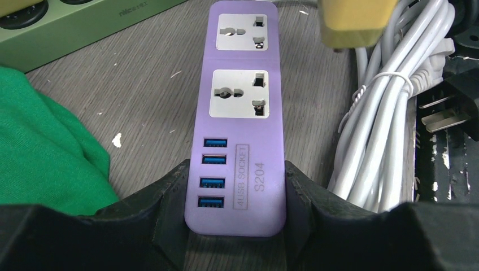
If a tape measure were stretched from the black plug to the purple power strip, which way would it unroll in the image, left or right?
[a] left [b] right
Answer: [a]
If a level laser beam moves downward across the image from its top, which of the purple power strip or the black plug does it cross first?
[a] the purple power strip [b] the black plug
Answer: [b]
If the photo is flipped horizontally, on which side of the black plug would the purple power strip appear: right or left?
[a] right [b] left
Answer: [a]
